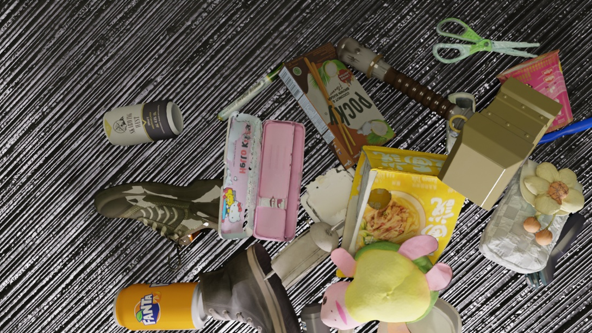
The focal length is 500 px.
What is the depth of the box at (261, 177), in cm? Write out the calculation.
Edge pixels: (272, 119), (260, 239)
Real size ~ 19.7 cm
Size in pixels = sqrt((272 - 260)**2 + (239 - 119)**2) = 121 px
Distance from the camera = focal length * real size / size in pixels = 500 * 19.7 / 121 = 81.4 cm
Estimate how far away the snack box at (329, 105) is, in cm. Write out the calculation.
Edge pixels: (286, 61), (357, 161)
Real size ~ 19.5 cm
Size in pixels = sqrt((357 - 286)**2 + (161 - 61)**2) = 123 px
Distance from the camera = focal length * real size / size in pixels = 500 * 19.5 / 123 = 79.3 cm
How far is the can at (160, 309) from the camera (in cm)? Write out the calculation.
Edge pixels: (113, 307), (203, 305)
Real size ~ 15.3 cm
Size in pixels = sqrt((203 - 113)**2 + (307 - 305)**2) = 90 px
Distance from the camera = focal length * real size / size in pixels = 500 * 15.3 / 90 = 85.0 cm
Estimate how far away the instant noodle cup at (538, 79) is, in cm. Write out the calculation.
Edge pixels: (526, 60), (553, 131)
Real size ~ 11.7 cm
Size in pixels = sqrt((553 - 526)**2 + (131 - 60)**2) = 76 px
Distance from the camera = focal length * real size / size in pixels = 500 * 11.7 / 76 = 77.0 cm
